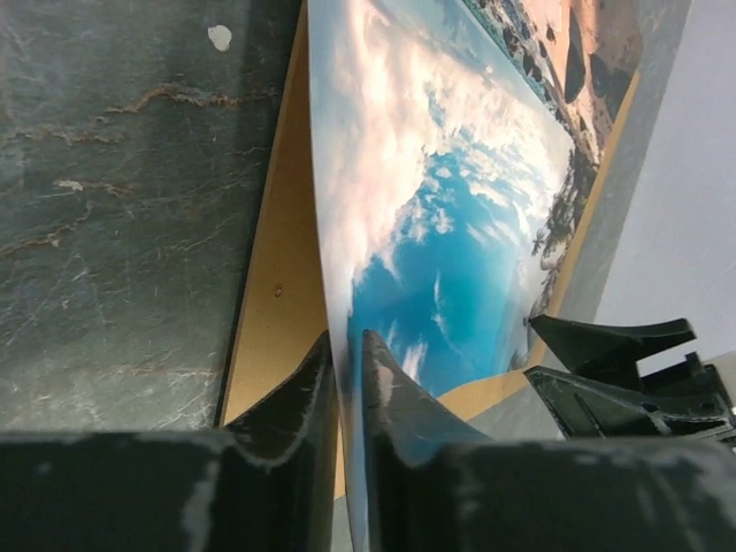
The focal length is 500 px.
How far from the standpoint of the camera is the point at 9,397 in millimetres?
116

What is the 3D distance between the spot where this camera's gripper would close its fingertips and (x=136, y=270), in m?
0.06

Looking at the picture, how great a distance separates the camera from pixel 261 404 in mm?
90

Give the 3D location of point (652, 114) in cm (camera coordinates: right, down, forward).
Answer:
(32.8, -18.7, 57.8)

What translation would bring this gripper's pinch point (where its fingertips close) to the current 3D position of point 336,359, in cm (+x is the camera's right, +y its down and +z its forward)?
(-0.2, 0.1, -3.1)

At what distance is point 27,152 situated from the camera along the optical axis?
103mm

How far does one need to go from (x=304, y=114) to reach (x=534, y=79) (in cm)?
17.4

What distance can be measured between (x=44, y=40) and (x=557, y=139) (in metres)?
0.31

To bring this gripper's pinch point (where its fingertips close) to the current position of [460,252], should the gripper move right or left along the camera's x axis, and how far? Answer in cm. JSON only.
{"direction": "right", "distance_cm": 5.7}

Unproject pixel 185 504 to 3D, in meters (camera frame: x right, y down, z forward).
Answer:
(-0.012, 0.015, 0.031)

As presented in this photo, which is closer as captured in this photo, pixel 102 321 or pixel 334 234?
pixel 102 321

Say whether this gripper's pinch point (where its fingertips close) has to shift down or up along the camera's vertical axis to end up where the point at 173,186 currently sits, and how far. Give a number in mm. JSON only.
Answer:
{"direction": "up", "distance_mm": 43}

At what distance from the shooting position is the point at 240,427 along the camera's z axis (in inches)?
3.04

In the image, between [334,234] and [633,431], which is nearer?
[334,234]

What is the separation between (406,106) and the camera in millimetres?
198

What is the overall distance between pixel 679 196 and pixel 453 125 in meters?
0.56

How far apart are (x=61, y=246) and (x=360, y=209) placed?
10.8cm

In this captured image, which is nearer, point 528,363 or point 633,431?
point 633,431

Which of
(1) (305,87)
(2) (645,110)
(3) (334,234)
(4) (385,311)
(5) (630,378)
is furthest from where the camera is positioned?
(2) (645,110)

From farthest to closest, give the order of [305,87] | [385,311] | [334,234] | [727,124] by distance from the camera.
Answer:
1. [727,124]
2. [385,311]
3. [334,234]
4. [305,87]

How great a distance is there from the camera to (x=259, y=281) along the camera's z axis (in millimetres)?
166

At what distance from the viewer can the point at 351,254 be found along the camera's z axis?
199 mm

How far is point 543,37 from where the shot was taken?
0.27 metres

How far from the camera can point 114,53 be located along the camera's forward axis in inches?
4.35

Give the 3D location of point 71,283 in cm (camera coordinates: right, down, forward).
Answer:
(-7.3, 0.2, 11.9)

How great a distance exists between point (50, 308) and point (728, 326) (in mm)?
754

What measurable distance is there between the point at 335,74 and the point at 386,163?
1.80 inches
